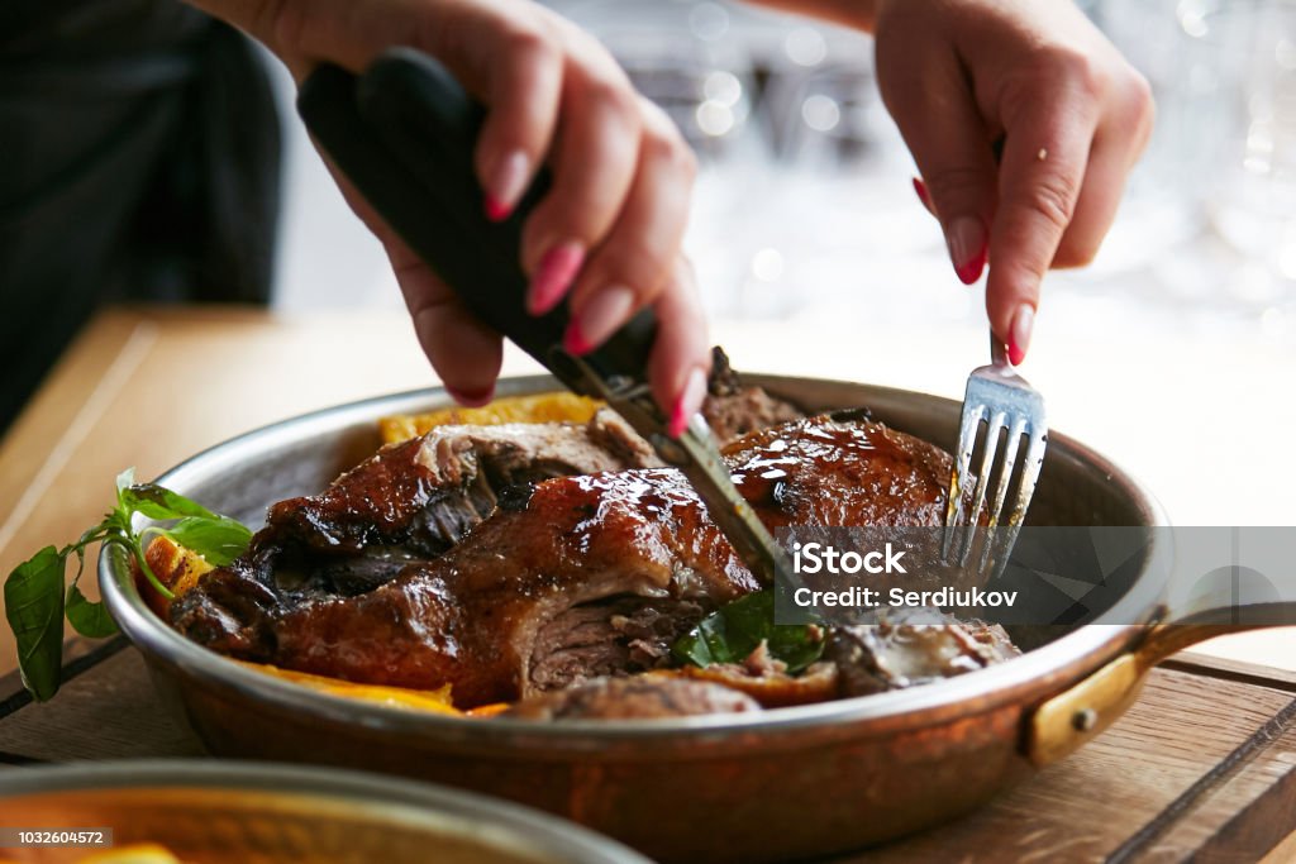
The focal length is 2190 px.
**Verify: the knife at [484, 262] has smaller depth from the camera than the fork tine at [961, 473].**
yes

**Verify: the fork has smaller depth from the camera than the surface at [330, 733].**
no

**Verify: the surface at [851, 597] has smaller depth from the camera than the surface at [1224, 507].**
yes

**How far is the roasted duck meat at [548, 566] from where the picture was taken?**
22.8 in

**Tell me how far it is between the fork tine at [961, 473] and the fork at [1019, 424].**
0.9 in

